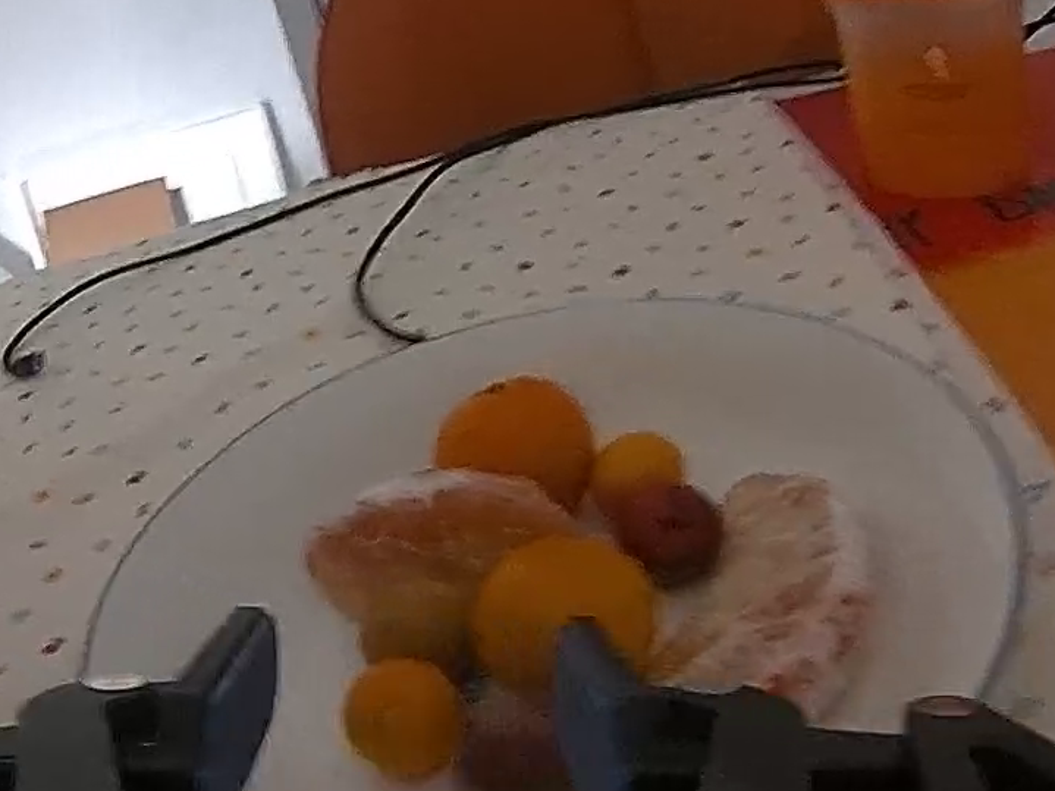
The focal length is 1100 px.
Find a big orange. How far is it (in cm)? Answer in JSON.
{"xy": [515, 440], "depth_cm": 27.8}
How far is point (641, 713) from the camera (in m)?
0.10
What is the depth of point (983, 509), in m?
0.20
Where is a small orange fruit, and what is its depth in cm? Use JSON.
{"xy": [405, 715], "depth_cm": 22.1}
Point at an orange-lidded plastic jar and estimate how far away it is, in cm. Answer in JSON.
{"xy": [931, 66], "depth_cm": 38.6}
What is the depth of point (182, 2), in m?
1.74
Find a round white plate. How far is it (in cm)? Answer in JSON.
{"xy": [894, 433], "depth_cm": 24.1}
